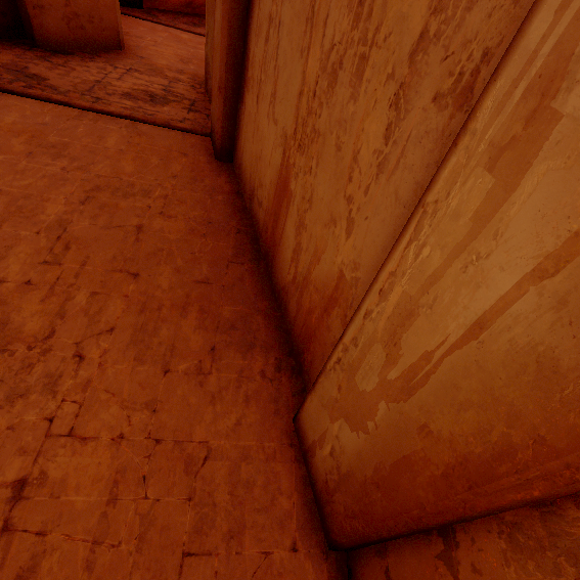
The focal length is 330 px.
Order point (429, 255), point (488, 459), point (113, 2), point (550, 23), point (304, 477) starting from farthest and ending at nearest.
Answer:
point (113, 2)
point (304, 477)
point (429, 255)
point (488, 459)
point (550, 23)

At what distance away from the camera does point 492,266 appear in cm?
102

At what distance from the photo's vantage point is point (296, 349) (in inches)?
135

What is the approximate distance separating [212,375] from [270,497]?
115 cm

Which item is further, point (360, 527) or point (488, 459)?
point (360, 527)

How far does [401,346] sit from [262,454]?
1.86m

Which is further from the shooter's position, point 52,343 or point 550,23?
point 52,343

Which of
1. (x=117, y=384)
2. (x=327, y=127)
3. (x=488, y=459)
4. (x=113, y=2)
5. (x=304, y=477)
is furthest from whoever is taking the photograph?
(x=113, y=2)

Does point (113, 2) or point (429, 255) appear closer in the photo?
point (429, 255)

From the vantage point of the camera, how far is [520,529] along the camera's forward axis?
110 cm

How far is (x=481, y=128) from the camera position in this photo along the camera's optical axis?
103 cm

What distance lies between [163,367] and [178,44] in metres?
10.4

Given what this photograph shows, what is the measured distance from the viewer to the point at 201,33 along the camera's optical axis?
1088 centimetres

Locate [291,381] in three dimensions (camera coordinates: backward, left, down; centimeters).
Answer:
(-325, -1, 91)

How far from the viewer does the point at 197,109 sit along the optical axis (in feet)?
23.0

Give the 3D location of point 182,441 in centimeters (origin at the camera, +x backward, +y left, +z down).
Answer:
(-268, 88, 124)

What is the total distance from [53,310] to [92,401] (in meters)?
1.09

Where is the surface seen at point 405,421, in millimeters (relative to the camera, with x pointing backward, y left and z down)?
(-1470, -529, 605)

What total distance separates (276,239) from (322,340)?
4.89 ft

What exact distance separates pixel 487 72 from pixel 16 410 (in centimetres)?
364

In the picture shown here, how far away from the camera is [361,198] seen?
210 centimetres

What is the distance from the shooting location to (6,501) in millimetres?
2221

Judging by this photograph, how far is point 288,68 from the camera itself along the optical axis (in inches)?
123
